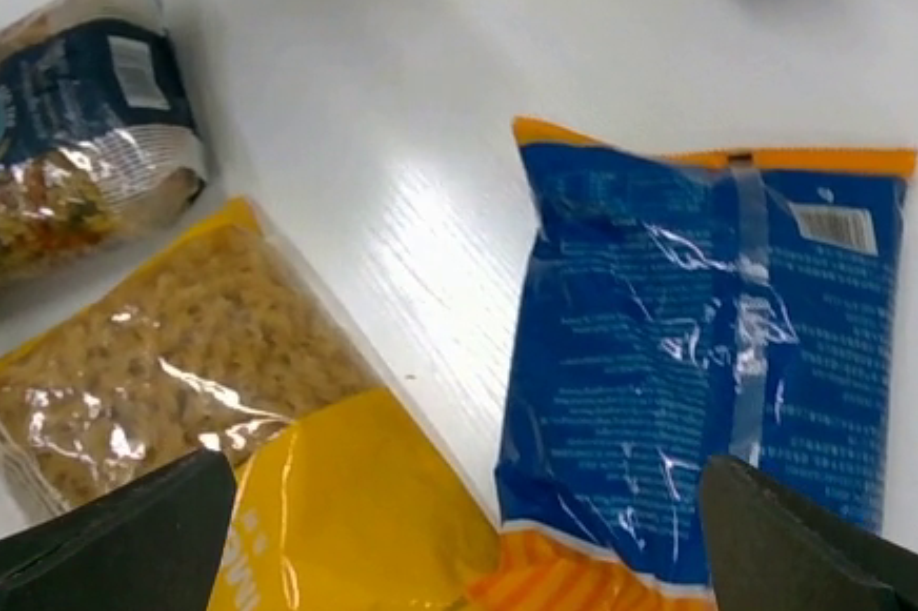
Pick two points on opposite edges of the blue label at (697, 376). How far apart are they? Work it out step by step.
Actual size ≈ 17.4 cm
Edges: (680, 585), (715, 173)
Size in the image = sqrt((715 - 680)^2 + (585 - 173)^2) = 413 px
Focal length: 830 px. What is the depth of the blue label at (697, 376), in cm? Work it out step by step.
Distance = focal length * actual size / size in the image = 830 * 17.4 / 413 = 35.0 cm
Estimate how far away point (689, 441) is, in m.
0.325
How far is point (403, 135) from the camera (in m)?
0.434
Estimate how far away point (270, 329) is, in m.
0.383
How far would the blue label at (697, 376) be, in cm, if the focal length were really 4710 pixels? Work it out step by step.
Distance = focal length * actual size / size in the image = 4710 * 17.4 / 413 = 198.4 cm
